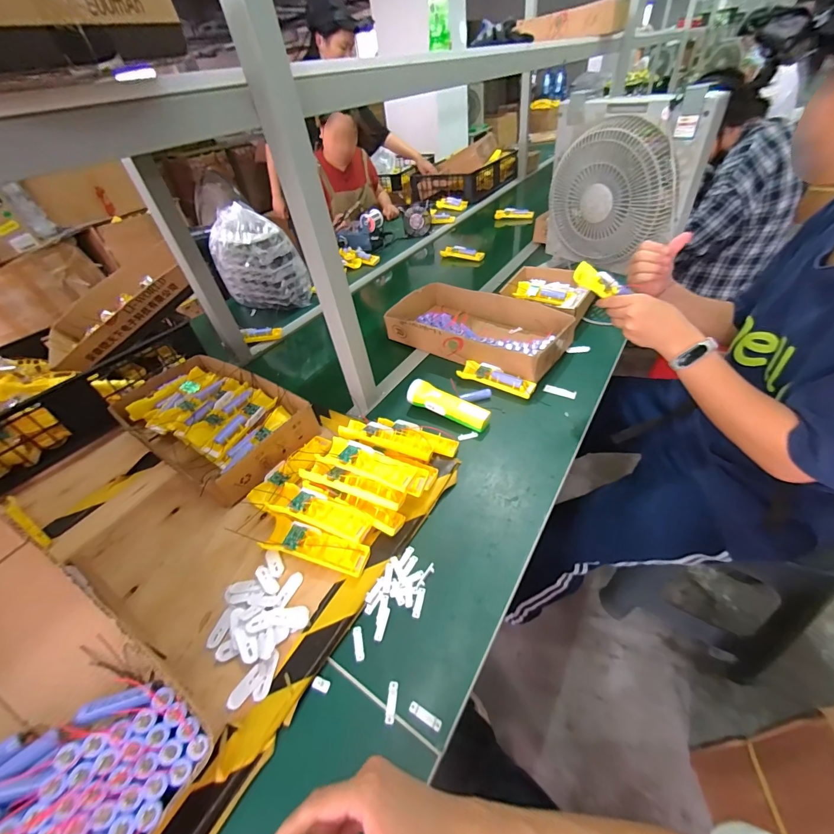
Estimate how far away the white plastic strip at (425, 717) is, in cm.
39.7
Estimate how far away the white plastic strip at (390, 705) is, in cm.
40.9
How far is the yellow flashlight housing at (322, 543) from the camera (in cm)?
53.0
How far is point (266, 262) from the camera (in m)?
1.072
